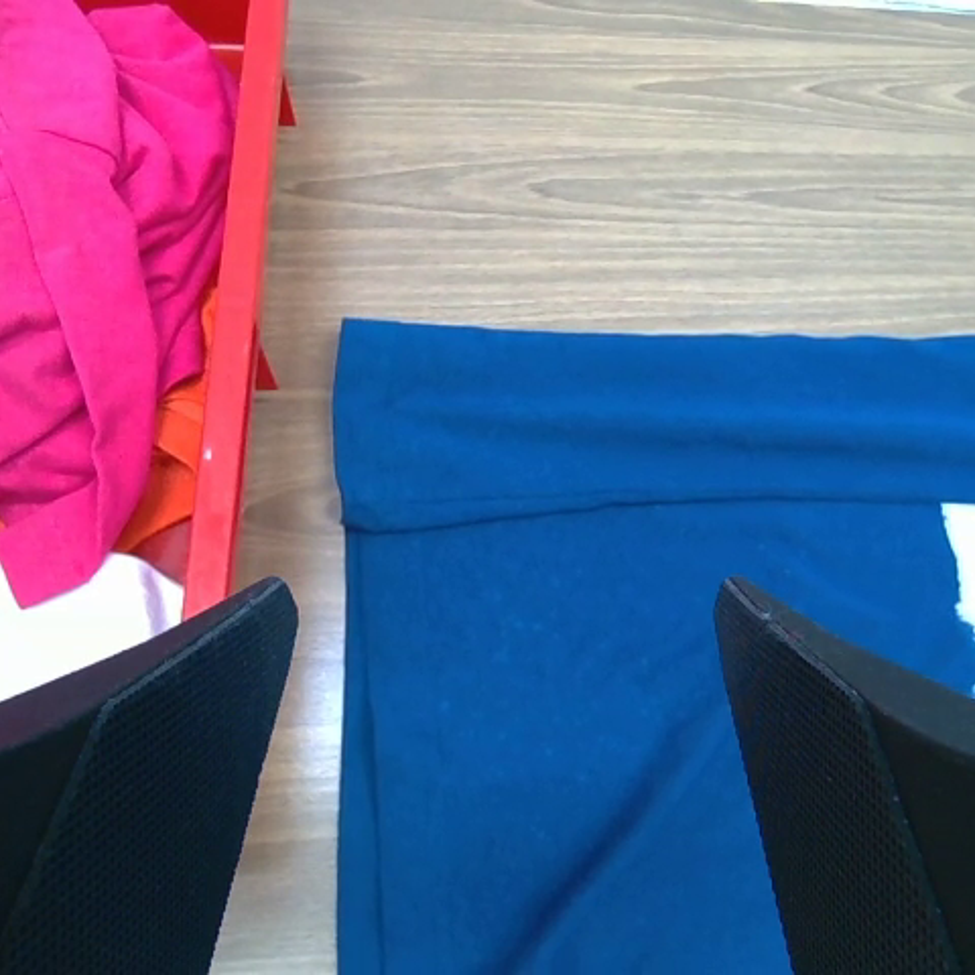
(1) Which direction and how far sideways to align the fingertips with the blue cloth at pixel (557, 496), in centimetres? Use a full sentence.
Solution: The lateral offset of the blue cloth at pixel (557, 496) from the gripper fingertips is 1.7 centimetres right.
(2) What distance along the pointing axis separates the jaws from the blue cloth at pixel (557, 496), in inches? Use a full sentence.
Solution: In the pointing direction, the distance still to close between the jaws and the blue cloth at pixel (557, 496) is 5.6 inches.
